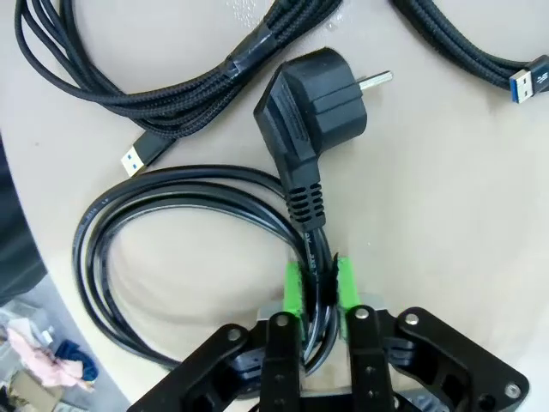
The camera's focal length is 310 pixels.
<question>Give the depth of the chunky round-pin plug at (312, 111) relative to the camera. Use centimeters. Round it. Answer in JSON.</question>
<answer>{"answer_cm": 10}</answer>
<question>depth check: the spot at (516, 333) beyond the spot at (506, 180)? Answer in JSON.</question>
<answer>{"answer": true}</answer>
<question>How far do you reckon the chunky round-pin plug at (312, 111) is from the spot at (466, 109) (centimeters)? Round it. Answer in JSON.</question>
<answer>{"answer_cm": 8}</answer>
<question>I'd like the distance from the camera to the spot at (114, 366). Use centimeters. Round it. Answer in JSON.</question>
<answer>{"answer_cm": 24}</answer>
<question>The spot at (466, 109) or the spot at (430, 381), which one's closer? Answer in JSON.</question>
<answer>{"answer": "spot at (430, 381)"}</answer>
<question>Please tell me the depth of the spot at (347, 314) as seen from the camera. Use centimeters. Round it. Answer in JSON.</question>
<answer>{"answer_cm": 11}</answer>
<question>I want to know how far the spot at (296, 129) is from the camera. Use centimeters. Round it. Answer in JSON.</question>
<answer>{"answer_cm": 11}</answer>
